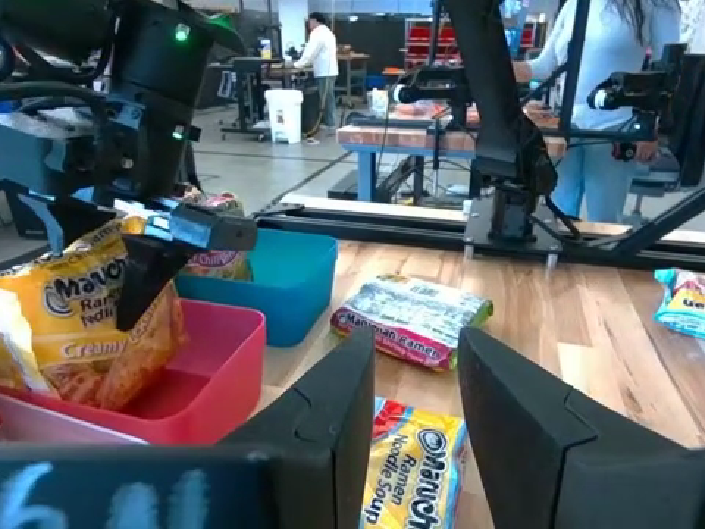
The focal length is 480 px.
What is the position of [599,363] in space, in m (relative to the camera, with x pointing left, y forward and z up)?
(-0.220, 0.409, -0.088)

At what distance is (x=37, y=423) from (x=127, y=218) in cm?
12.8

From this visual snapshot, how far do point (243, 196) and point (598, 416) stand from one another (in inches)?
147.96

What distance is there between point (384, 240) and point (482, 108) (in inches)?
8.97

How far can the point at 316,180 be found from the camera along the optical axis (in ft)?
13.396

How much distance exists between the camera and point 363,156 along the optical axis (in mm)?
1708

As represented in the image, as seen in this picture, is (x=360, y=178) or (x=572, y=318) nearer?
(x=572, y=318)

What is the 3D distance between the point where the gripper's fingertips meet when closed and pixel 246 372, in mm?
255

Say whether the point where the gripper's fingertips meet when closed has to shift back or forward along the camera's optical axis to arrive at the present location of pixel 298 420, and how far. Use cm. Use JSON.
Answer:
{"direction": "back", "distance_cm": 4.5}

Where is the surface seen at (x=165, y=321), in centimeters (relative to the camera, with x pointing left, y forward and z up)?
(14.6, 38.1, -4.4)

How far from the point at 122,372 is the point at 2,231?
350.7cm

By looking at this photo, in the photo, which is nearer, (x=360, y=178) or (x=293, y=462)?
(x=293, y=462)

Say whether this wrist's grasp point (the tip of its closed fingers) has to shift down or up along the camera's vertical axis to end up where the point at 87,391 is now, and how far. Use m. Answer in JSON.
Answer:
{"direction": "down", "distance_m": 0.064}

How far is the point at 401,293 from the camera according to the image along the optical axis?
1.540ft

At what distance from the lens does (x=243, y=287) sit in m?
0.416

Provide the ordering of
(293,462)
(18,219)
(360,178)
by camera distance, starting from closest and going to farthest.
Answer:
1. (293,462)
2. (360,178)
3. (18,219)

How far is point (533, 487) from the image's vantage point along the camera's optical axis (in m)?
0.067

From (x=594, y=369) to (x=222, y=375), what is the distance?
30.8 cm

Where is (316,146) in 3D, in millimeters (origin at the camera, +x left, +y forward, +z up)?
(393, 5340, 1315)

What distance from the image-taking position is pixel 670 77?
4.687 ft

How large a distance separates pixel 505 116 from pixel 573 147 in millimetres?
1303

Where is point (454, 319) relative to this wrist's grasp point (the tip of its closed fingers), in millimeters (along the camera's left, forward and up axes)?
(-76, 315, -29)

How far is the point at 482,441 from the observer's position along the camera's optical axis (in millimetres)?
87

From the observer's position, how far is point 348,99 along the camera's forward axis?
541.8 centimetres

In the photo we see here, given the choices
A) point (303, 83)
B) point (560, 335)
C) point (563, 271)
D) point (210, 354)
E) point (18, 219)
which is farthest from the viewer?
point (303, 83)

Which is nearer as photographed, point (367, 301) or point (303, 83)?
point (367, 301)

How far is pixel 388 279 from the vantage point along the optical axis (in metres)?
0.496
